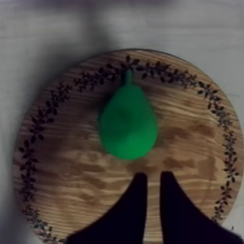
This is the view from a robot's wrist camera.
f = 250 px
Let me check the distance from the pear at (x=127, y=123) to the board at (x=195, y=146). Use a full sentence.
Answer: From the pear at (x=127, y=123) to the board at (x=195, y=146) it is 4.7 in.
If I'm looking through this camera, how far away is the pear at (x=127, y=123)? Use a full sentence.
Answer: Seen from the camera, the pear at (x=127, y=123) lies at a depth of 9.4 in.
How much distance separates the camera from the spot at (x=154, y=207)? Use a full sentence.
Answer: Measured from the camera, the spot at (x=154, y=207) is 12.4 in away.
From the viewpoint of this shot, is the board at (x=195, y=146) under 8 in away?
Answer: no
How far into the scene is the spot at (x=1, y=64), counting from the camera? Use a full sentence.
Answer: The depth of the spot at (x=1, y=64) is 10.2 in.
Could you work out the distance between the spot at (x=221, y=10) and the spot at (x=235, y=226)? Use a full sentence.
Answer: The Euclidean distance from the spot at (x=221, y=10) to the spot at (x=235, y=226) measures 12.9 in.
